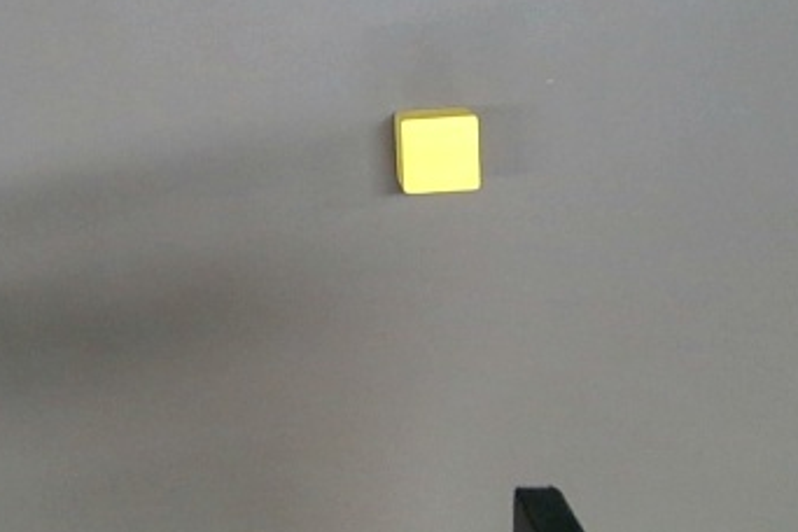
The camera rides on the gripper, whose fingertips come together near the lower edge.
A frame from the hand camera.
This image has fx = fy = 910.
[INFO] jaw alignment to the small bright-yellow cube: 3.8 inches right, 1.4 inches up
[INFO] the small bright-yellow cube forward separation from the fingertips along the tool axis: 16.8 inches
